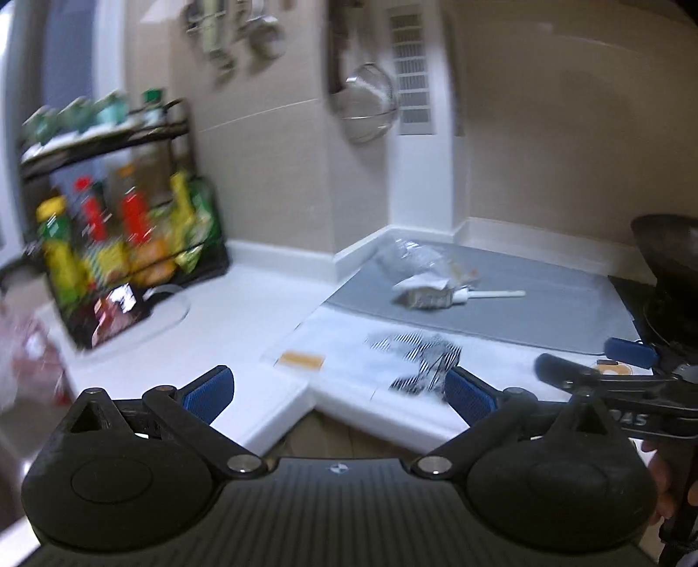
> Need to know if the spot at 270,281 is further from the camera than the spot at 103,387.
Yes.
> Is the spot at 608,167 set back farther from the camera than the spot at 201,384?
Yes.
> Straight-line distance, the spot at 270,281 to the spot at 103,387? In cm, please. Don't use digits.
Thirty-nine centimetres.
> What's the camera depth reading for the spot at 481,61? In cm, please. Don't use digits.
Fifty-seven centimetres.
